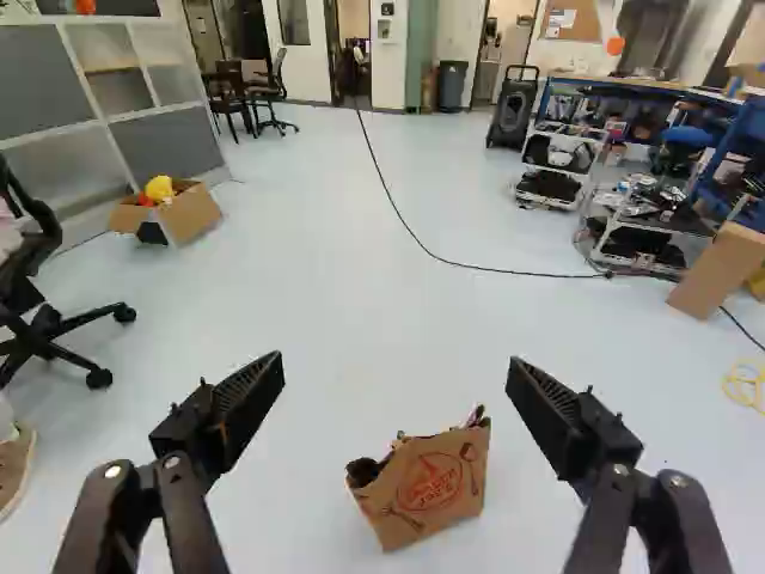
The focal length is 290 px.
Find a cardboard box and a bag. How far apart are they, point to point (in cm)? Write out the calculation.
Cardboard box: at (182, 220), depth ≈ 182.8 cm
Bag: at (426, 487), depth ≈ 71.2 cm
Offset across the image ≈ 173.7 cm
Depth offset = 182.8 - 71.2 = 111.6 cm
Distance = √(offset across the image² + depth offset²) = √(173.7² + 111.6²) = 206.5 cm
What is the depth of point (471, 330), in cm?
140.1
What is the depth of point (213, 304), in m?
1.500
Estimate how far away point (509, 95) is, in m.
3.640
